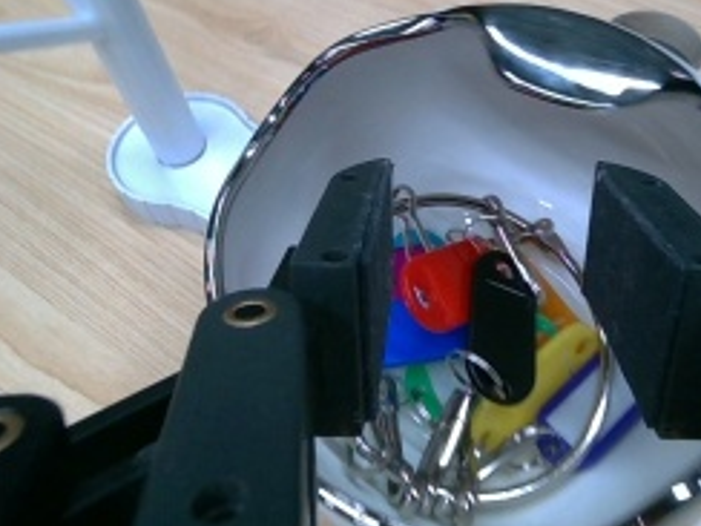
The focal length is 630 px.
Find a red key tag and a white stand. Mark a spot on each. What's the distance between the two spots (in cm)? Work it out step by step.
Red key tag: pixel (435, 277), depth ≈ 17.0 cm
White stand: pixel (176, 145), depth ≈ 24.1 cm
Offset in the image plane ≈ 10.9 cm
Depth offset = 24.1 - 17.0 = 7.1 cm
Straight-line distance = sqrt(offset in the image plane^2 + depth offset^2) = sqrt(10.9^2 + 7.1^2) = 13.0 cm
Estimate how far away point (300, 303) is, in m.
0.073
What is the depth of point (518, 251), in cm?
18.6
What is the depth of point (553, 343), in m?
0.176
